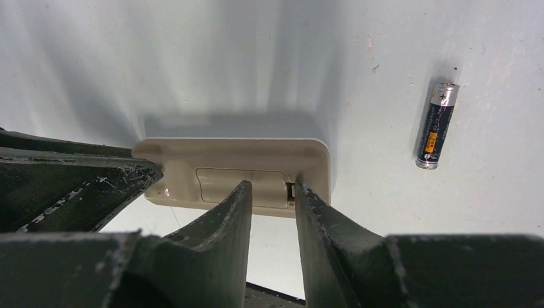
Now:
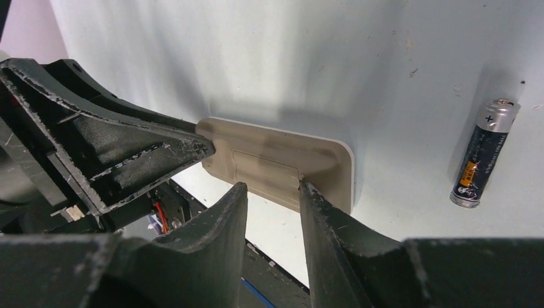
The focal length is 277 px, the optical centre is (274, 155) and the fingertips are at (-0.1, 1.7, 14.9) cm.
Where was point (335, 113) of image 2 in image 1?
[305, 110]
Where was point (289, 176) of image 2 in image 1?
[274, 181]
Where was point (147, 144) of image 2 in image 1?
[74, 182]
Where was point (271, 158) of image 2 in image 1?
[247, 168]
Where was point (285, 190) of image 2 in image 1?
[268, 196]
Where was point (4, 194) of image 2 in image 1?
out of view
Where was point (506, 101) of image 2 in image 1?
[450, 83]
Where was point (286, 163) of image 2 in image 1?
[267, 169]
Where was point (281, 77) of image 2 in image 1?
[243, 84]
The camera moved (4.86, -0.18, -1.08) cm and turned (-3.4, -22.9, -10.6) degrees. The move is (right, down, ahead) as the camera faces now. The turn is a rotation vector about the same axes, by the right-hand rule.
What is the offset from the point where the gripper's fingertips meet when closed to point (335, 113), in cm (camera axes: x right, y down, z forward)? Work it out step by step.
In image 1: (305, 110)
Lens distortion: small
Without the rotation = (305, 110) rotated by (3.4, 22.9, 10.6) degrees = (441, 104)
Disparity in x = 441 − 335 = 106 px
Pixels from centre = 441 − 274 = 167 px
Depth = (focal length × move right − pixels from centre × move ahead) ÷ disparity = (277 × 4.86 − 167 × (-1.08)) ÷ 106 = (1346.22 − (-180.36)) ÷ 106 = 1526.58 ÷ 106 = 14.4 cm
Right of the camera = (x − centre x) × depth ÷ focal length = (335 − 274) × 14.4 ÷ 277 = 3.2 cm
Down from the camera = (y − centre y) × depth ÷ focal length = (113 − 155) × 14.4 ÷ 277 = -2.2 cm
Offset = (right, down, depth) − fingertips = (3.2, -2.2, 14.4) − (-0.1, 1.7, 14.9) = (3.3, -3.9, -0.5) cm
Between the fingers? no
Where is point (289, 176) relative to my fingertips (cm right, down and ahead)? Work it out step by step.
In image 1: (274, 181)
Lens distortion: small
Without the rotation = (274, 181) rotated by (3.4, 22.9, 10.6) degrees = (386, 176)
Disparity in x = 386 − 289 = 97 px
Pixels from centre = 386 − 274 = 112 px
Depth = (focal length × move right − pixels from centre × move ahead) ÷ disparity = (277 × 4.86 − 112 × (-1.08)) ÷ 97 = (1346.22 − (-120.96)) ÷ 97 = 1467.18 ÷ 97 = 15.1 cm
Right of the camera = (x − centre x) × depth ÷ focal length = (289 − 274) × 15.1 ÷ 277 = 0.8 cm
Down from the camera = (y − centre y) × depth ÷ focal length = (176 − 155) × 15.1 ÷ 277 = 1.1 cm
Offset = (right, down, depth) − fingertips = (0.8, 1.1, 15.1) − (-0.1, 1.7, 14.9) = (0.9, -0.6, 0.2) cm
Between the fingers? maybe
